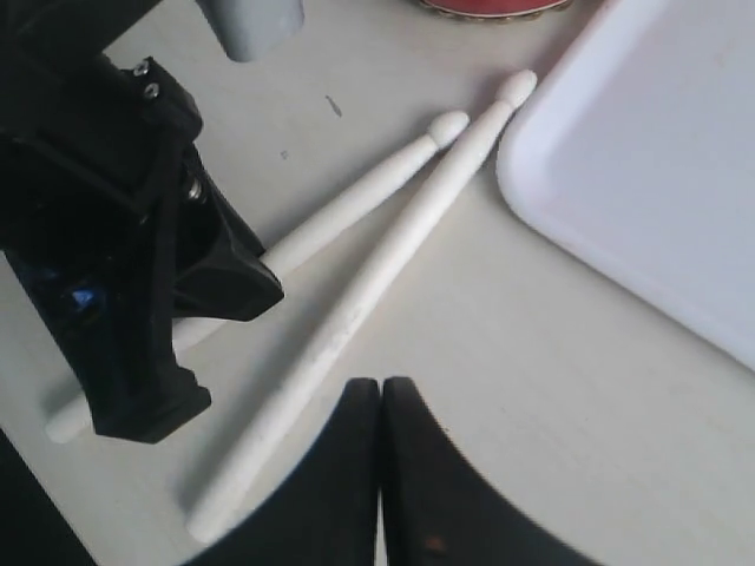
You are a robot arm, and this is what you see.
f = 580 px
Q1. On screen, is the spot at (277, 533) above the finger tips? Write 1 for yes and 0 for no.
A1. 0

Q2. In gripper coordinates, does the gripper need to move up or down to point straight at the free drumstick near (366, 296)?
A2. down

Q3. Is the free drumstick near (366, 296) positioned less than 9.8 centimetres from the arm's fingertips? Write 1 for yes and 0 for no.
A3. 0

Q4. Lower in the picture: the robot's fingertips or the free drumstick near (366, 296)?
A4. the robot's fingertips

